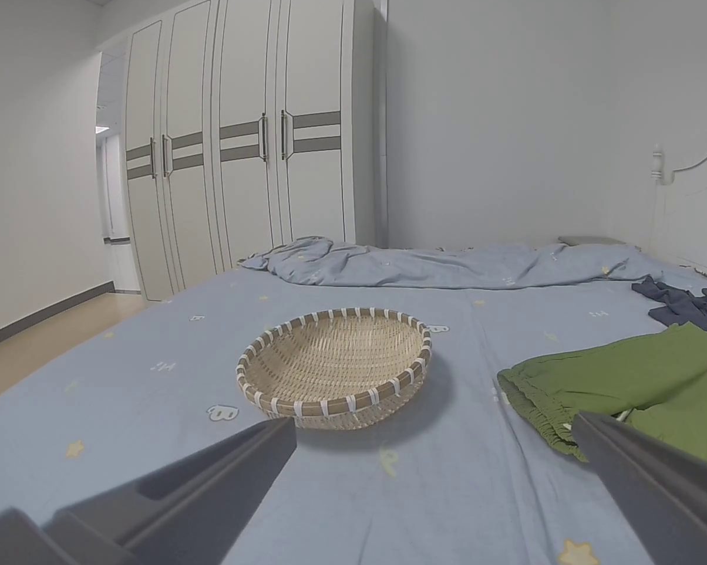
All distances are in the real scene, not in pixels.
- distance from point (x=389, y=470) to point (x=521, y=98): 201 cm.
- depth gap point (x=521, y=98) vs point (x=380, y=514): 122 cm.
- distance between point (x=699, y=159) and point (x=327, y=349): 155 cm.
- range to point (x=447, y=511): 24 cm.
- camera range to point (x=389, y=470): 30 cm.
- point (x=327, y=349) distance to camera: 55 cm.
